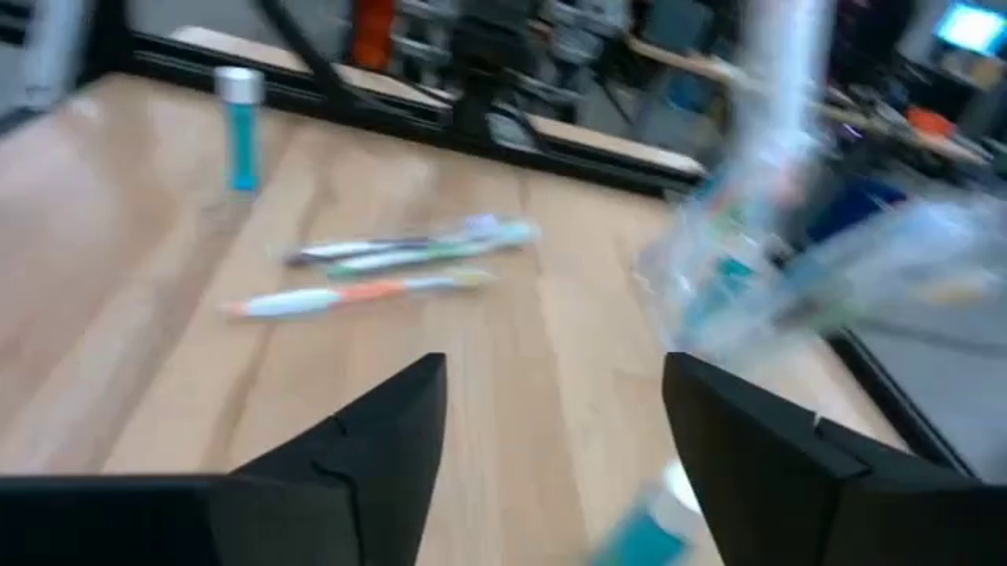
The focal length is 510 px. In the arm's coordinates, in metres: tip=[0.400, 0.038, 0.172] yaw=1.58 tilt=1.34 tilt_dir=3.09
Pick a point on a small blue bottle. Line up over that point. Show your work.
Small blue bottle: at (239, 80)
Spot straight below the gripper: below the image
Gap right in the image ≈ -0.196 m
Gap up in the image ≈ 0.308 m
Image right, in the arm's axes = (cos(yaw), sin(yaw)) = (cos(1.58), sin(1.58)) = (-0.009, 1.000)
Image up, in the arm's axes = (-sin(yaw), cos(yaw)) = (-1.000, -0.009)
Move = gap right × image right + gap up × image up = -0.196 × (-0.009, 1.000) + 0.308 × (-1.000, -0.009) = (-0.306, -0.199) m
Target = tip + move = (0.400, 0.038) + (-0.306, -0.199) = (0.094, -0.161) m
Distance to move = √((-0.306)² + (-0.199)²) = 0.365 m
Lined up before moving (within 0.02 m)? 0.365 ≥ 0.02, so no
